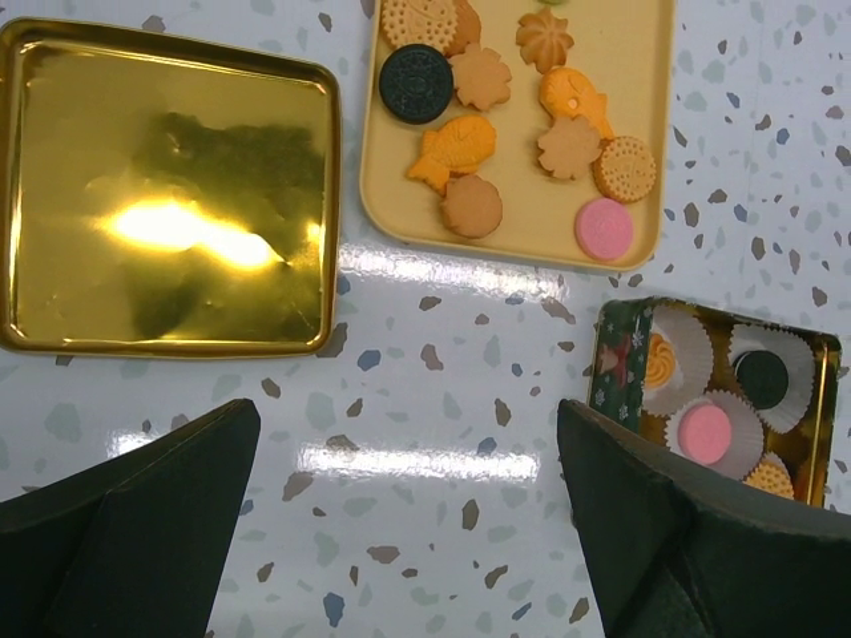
### Suppose the image were accidentally flipped left-to-right. On which side of centre would the yellow tray at pixel column 169, row 169 then be, left or right?
right

### Sweeping upward from the bottom border of the picture, would the orange fish-shaped cookie at pixel column 454, row 149 be reached after the round lattice biscuit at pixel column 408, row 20?
no

